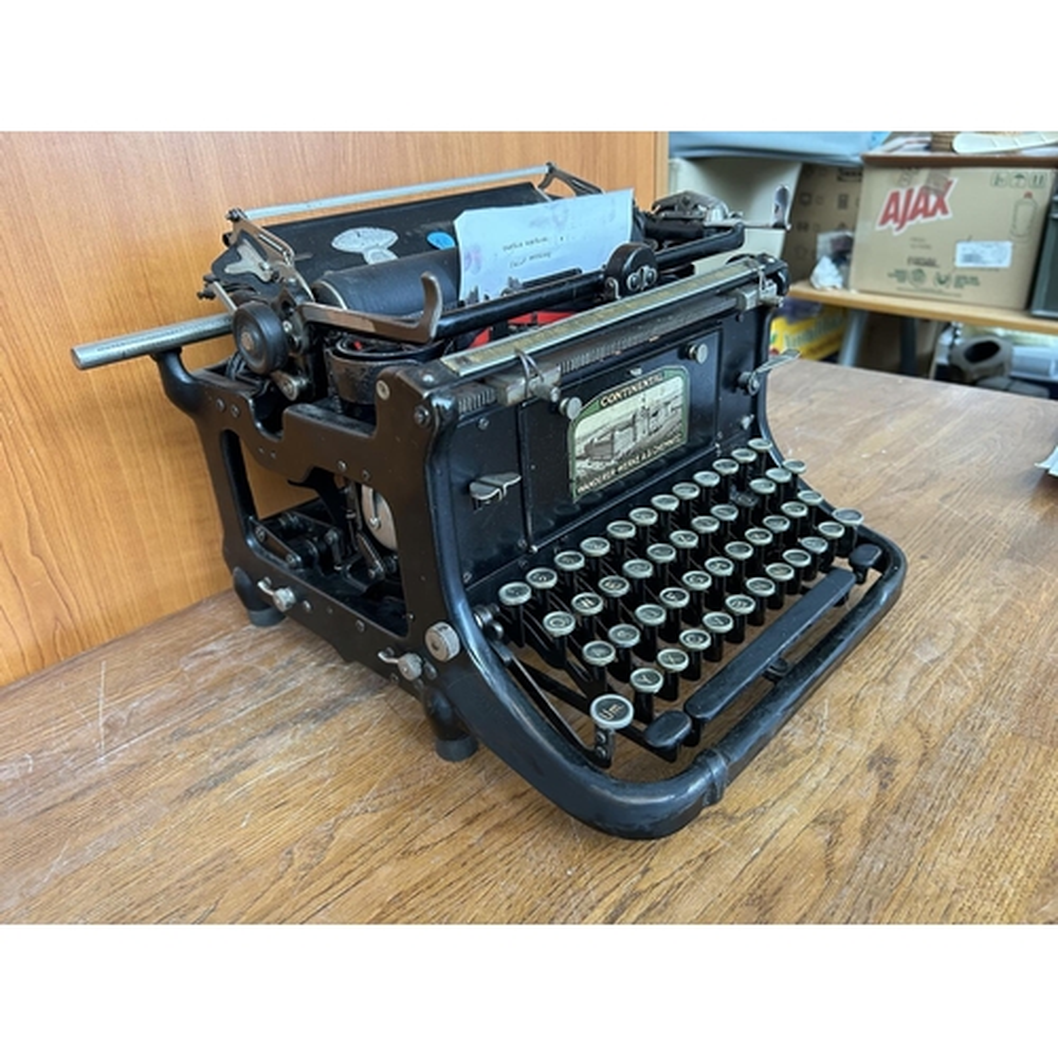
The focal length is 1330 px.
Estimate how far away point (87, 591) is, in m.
0.766
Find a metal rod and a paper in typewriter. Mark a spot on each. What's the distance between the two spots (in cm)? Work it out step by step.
Metal rod: at (390, 193), depth ≈ 81.1 cm
Paper in typewriter: at (538, 242), depth ≈ 68.7 cm
Difference across the image ≈ 10.6 cm
Depth difference = 81.1 − 68.7 = 12.4 cm
Straight-line distance = √(difference across the image² + depth difference²) = √(10.6² + 12.4²) = 16.3 cm
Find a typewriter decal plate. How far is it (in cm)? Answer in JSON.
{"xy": [627, 428], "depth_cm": 72.2}
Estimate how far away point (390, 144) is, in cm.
85.1
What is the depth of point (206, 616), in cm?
79.8
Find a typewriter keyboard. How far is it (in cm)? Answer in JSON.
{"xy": [682, 604], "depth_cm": 68.2}
